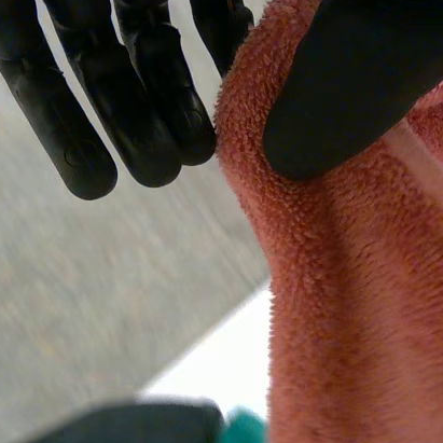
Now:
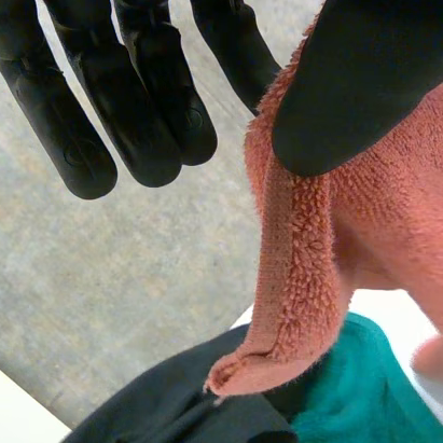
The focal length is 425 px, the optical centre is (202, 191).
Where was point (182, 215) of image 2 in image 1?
[95, 267]
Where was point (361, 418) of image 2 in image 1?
out of view
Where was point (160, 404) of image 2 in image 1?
out of view
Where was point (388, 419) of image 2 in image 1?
out of view
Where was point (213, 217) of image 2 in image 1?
[130, 274]
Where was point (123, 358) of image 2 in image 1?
out of view
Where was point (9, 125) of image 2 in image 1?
out of view
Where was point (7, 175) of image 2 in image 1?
out of view
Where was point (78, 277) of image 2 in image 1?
out of view
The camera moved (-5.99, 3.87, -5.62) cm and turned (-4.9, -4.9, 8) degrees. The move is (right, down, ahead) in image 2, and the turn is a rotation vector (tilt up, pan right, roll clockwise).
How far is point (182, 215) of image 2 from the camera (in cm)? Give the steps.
Match in image 1: (95, 267)
Lens distortion: small
With the camera's turn undone = (95, 267) rotated by (4.9, 4.9, -8) degrees = (143, 240)
Shift in x = 143 - 182 = -39 px
Pixels from centre = 143 - 202 = -59 px
Depth = (focal length × move right - pixels from centre × move ahead) / shift = (425 × (-5.99) - (-59) × (-5.62)) / (-39) = (-2545.75 - 331.58) / (-39) = -2877.33 / (-39) = 73.8 cm
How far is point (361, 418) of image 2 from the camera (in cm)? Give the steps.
Match in image 1: out of view, so can't triangulate
Depth ≈ 35.0 cm
